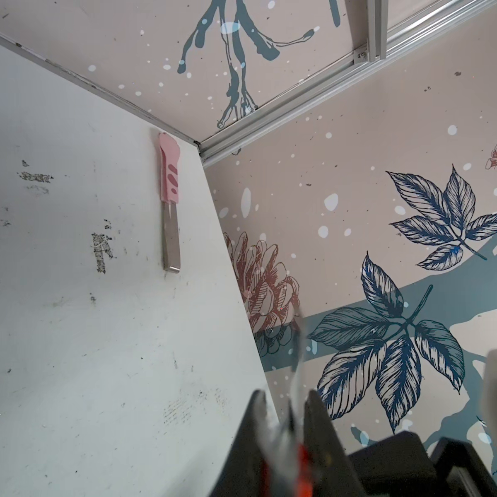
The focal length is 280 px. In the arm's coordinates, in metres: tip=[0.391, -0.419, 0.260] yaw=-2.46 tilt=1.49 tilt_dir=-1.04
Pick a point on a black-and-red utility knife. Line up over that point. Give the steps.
Black-and-red utility knife: at (303, 465)
Going straight down, the gripper lands: left of the image
Error right in the image ≈ -0.003 m
Error up in the image ≈ -0.018 m
Image right, in the arm's axes = (cos(yaw), sin(yaw)) = (cos(-2.46), sin(-2.46)) = (-0.777, -0.630)
Image up, in the arm's axes = (-sin(yaw), cos(yaw)) = (0.630, -0.777)
Move = error right × image right + error up × image up = -0.003 × (-0.777, -0.630) + (-0.018) × (0.630, -0.777) = (-0.009, 0.016) m
Goal = tip + move = (0.391, -0.419) + (-0.009, 0.016) = (0.382, -0.403) m
Distance to move = √((-0.009)² + 0.016²) = 0.018 m
Lined up already (within 0.02 m)? 0.018 < 0.02, so yes
